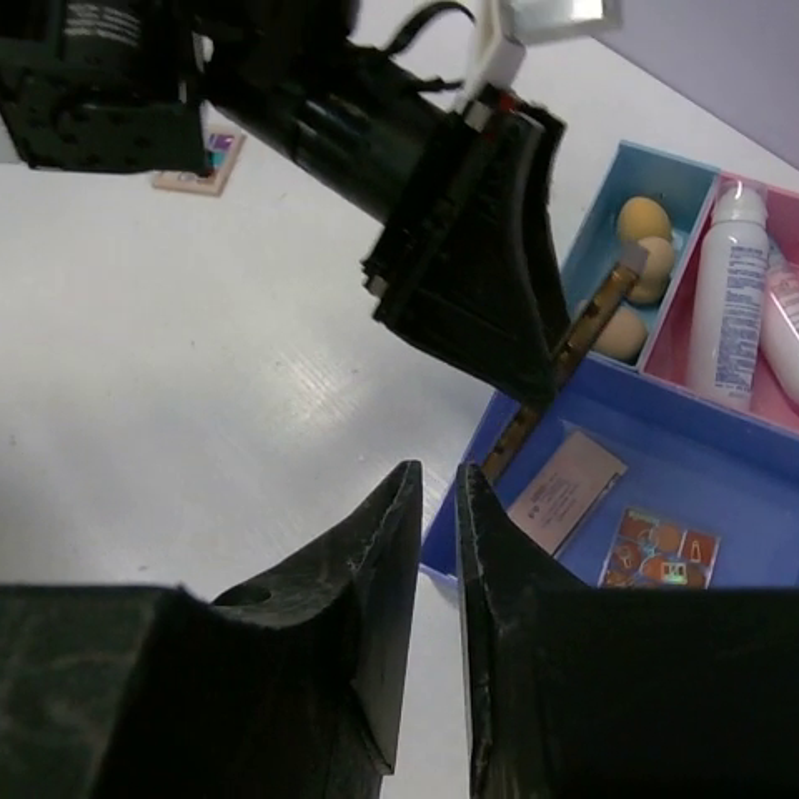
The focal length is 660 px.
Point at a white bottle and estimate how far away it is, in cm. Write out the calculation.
Position in the image: (731, 292)
Edge pixels: (717, 400), (743, 184)
Apparent size = √((743 - 717)² + (400 - 184)²) = 218 px
True size ≈ 14.7 cm
Distance from the camera = focal length · true size / apparent size = 660 · 14.7 / 218 = 44.5 cm
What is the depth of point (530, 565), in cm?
8.7
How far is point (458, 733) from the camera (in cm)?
41.1
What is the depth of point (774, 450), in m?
0.410
